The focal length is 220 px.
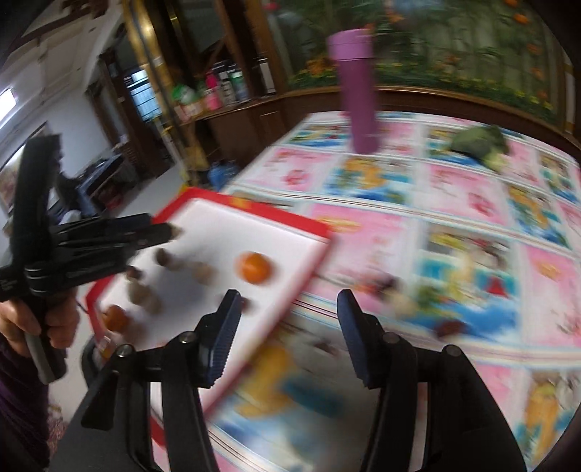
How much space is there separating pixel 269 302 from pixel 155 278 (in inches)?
6.51

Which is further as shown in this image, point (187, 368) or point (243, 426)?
point (243, 426)

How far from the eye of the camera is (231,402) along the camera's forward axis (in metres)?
0.14

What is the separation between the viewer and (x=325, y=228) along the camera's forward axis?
222mm

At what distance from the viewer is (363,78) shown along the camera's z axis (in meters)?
0.27

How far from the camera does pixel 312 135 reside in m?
0.46

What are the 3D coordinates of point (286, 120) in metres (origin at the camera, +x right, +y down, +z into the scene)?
(-0.008, -0.790, 1.342)

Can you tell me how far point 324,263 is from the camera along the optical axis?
0.738 ft

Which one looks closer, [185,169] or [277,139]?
[277,139]

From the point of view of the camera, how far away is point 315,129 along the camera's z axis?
1.588 feet

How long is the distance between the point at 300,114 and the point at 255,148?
1.295ft

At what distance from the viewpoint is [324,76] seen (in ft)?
3.42

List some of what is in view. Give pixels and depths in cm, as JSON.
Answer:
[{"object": "orange", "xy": [254, 267], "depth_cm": 20.5}]

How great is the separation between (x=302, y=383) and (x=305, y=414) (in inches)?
1.03

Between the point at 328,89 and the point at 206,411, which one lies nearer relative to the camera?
the point at 206,411

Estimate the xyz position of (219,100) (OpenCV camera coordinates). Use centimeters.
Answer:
(-53.4, -108.4, 143.5)

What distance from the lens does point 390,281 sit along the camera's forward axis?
0.620 ft

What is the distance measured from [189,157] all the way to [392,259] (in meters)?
2.25
